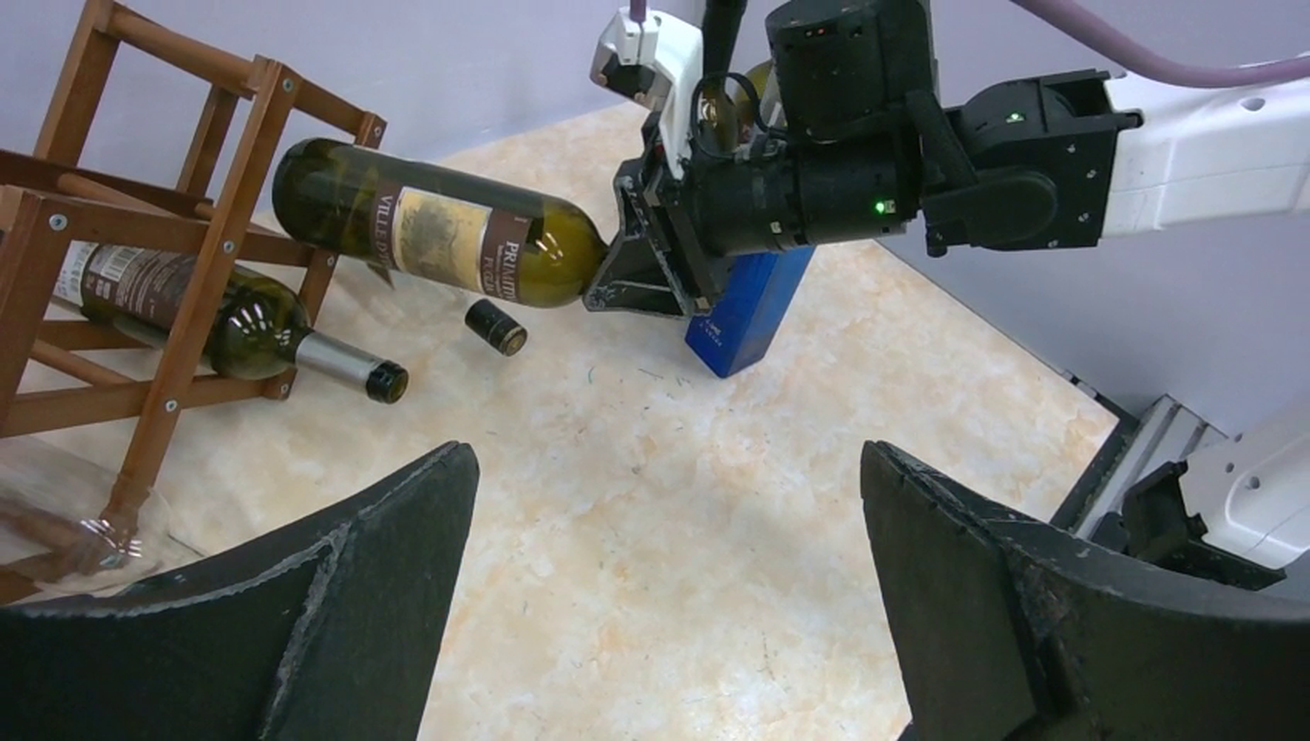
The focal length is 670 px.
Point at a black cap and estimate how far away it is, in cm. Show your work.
Position in the image: (493, 324)
Endpoints: (470, 307), (522, 347)
Span in the image = √((522 - 470)² + (347 - 307)²) = 66 px
True span ≈ 5.5 cm
Distance from the camera = focal length · true span / span in the image = 670 · 5.5 / 66 = 55.8 cm
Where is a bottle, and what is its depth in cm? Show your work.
Position in the image: (434, 223)
Endpoints: (423, 276), (450, 170)
Span in the image = √((450 - 423)² + (276 - 170)²) = 109 px
True span ≈ 7.1 cm
Distance from the camera = focal length · true span / span in the image = 670 · 7.1 / 109 = 43.6 cm
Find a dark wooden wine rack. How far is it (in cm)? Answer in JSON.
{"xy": [65, 204], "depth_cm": 30.8}
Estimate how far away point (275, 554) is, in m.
0.08
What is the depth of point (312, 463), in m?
0.49
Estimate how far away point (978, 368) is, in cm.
69.9
